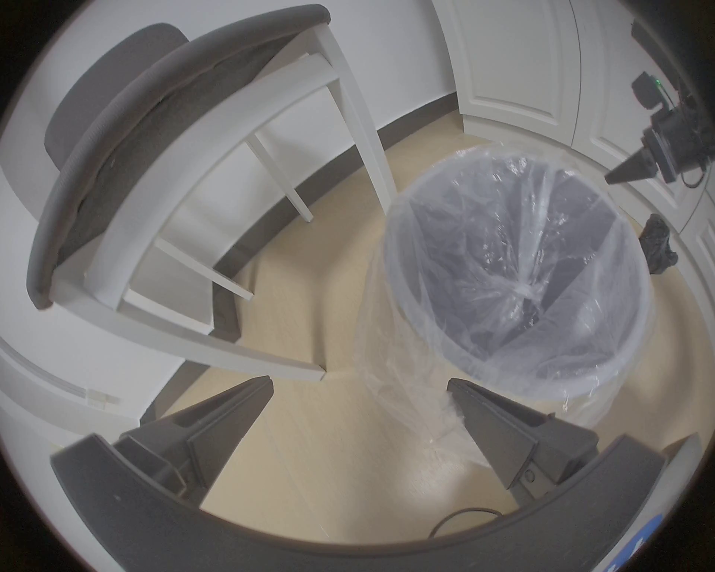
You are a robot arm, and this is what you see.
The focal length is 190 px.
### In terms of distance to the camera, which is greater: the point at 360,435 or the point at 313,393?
the point at 313,393

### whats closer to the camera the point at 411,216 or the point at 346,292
the point at 411,216

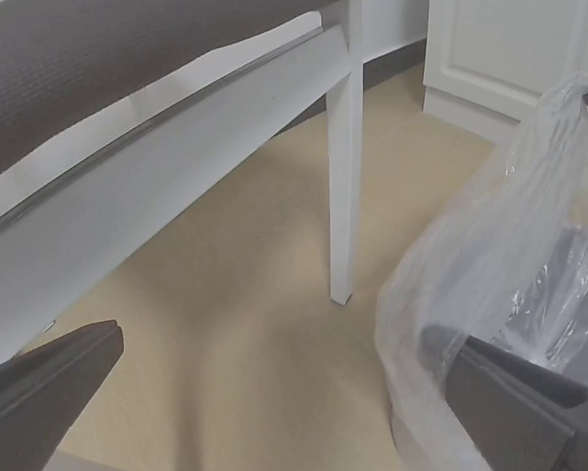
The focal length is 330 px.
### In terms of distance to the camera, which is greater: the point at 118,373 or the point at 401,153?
the point at 401,153

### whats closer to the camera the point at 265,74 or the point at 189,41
the point at 189,41

